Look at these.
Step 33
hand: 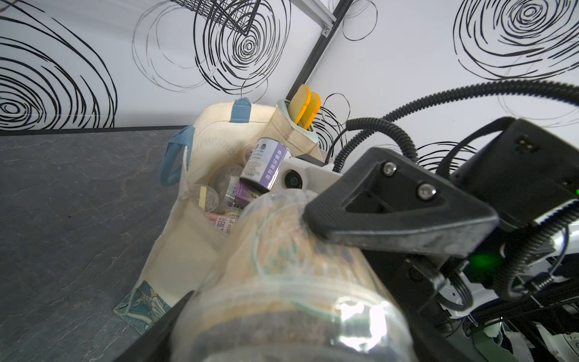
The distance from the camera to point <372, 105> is 29.2 inches.
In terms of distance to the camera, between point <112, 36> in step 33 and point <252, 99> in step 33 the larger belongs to point <252, 99> in step 33.
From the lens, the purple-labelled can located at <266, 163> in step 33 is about 13.6 inches away.
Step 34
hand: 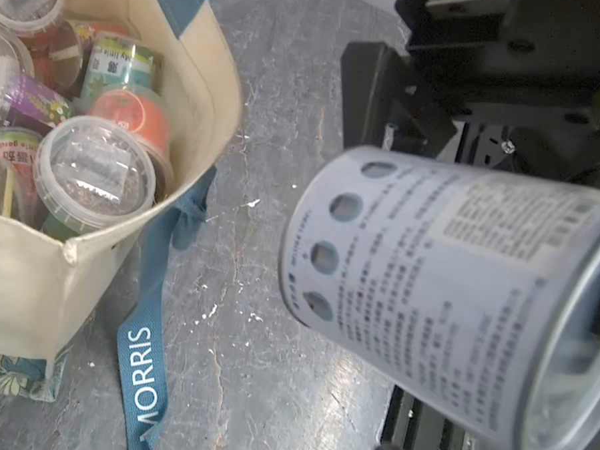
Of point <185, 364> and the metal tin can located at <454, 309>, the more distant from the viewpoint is point <185, 364>.
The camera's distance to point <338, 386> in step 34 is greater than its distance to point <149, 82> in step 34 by 3.5 inches.
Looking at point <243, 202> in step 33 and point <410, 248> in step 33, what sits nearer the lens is point <410, 248> in step 33.
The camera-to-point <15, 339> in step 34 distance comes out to 9.3 inches.
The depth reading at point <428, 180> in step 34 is 6.2 inches.
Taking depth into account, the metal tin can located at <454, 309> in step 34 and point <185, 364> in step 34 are 11.9 inches apart.
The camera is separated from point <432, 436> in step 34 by 17.7 inches.
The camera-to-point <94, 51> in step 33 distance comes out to 14.9 inches.
